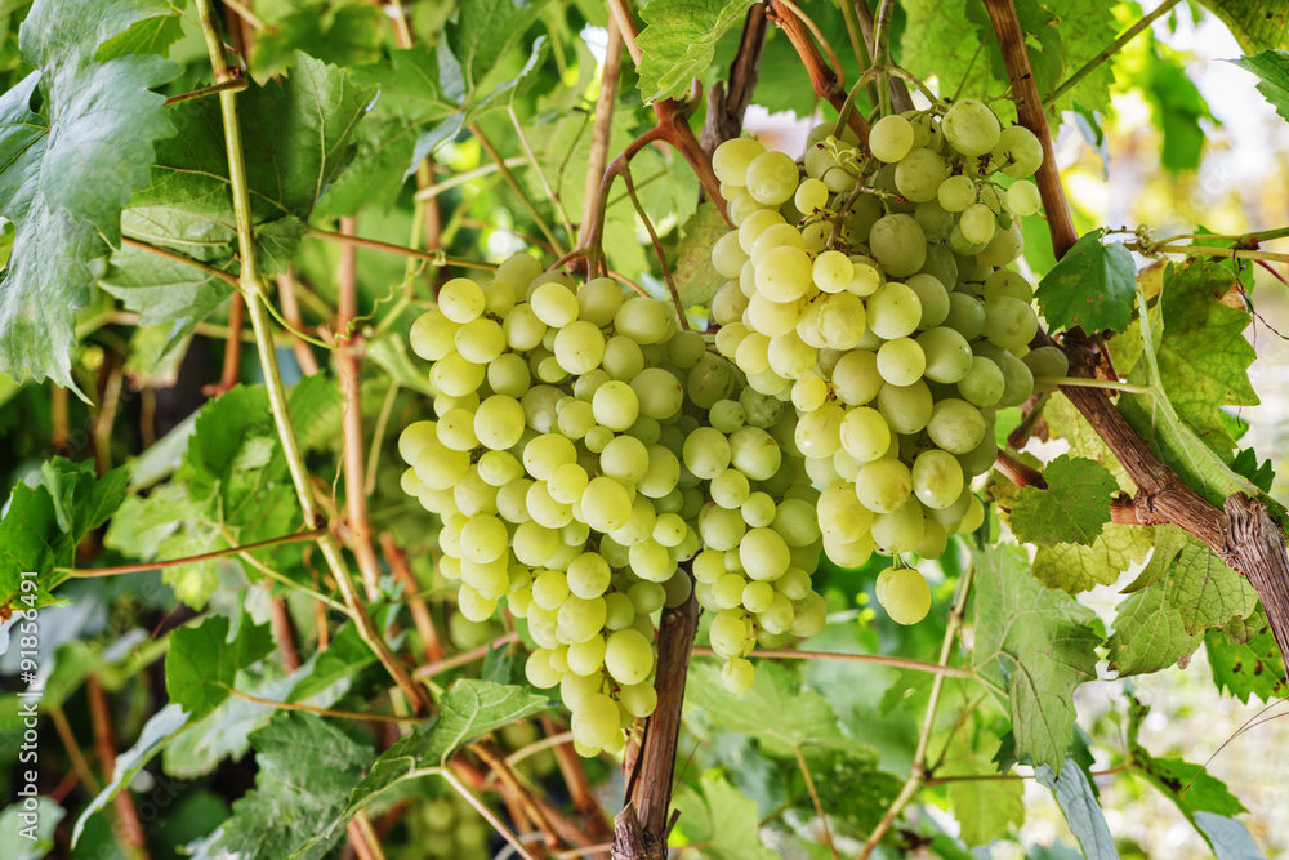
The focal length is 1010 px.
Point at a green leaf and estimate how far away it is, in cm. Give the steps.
Location: (441, 739)
Opposite edges: (317, 840), (526, 687)
Apparent size = √((526 - 317)² + (840 - 687)²) = 259 px
Actual size ≈ 13.4 cm
Depth = focal length × actual size / apparent size = 1010 × 13.4 / 259 = 52.3 cm
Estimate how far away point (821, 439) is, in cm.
39.4
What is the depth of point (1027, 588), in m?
0.506
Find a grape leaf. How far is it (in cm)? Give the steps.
Location: (275, 170)
Opposite edges: (110, 276), (373, 88)
Apparent size = √((373 - 110)² + (276 - 88)²) = 323 px
Actual size ≈ 17.1 cm
Depth = focal length × actual size / apparent size = 1010 × 17.1 / 323 = 53.5 cm
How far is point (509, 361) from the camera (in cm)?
43.9
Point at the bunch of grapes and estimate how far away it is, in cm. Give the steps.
Location: (886, 320)
Opposite edges: (878, 123), (901, 622)
Apparent size = √((901 - 878)² + (622 - 123)²) = 500 px
Actual size ≈ 19.5 cm
Depth = focal length × actual size / apparent size = 1010 × 19.5 / 500 = 39.4 cm
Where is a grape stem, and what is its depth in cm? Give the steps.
Location: (1095, 384)
Opposite edges: (1034, 378), (1154, 390)
Apparent size = √((1154 - 1034)² + (390 - 378)²) = 121 px
Actual size ≈ 5.2 cm
Depth = focal length × actual size / apparent size = 1010 × 5.2 / 121 = 43.4 cm
